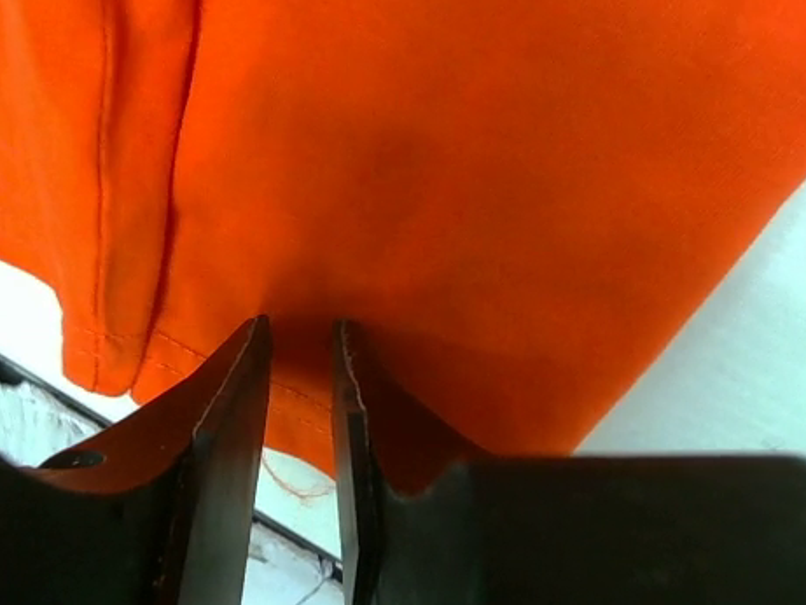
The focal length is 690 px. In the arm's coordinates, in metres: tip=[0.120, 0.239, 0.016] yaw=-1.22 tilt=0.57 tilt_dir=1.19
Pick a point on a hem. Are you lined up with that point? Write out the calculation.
Hem: pixel (296, 417)
Where the gripper would land: (305, 332)
Offset right in the picture ≈ -0.003 m
Offset up in the picture ≈ -0.026 m
Picture right, in the arm's axes = (cos(yaw), sin(yaw)) = (cos(-1.22), sin(-1.22)) = (0.344, -0.939)
Picture up, in the arm's axes = (-sin(yaw), cos(yaw)) = (0.939, 0.344)
Move = offset right * picture right + offset up * picture up = -0.003 * (0.344, -0.939) + (-0.026) * (0.939, 0.344) = (-0.025, -0.006) m
Goal = tip + move = (0.120, 0.239) + (-0.025, -0.006) = (0.095, 0.233) m
Distance to move = sqrt((-0.025)^2 + (-0.006)^2) = 0.026 m
Lined up (within 0.02 m)? 0.026 >= 0.02, so no
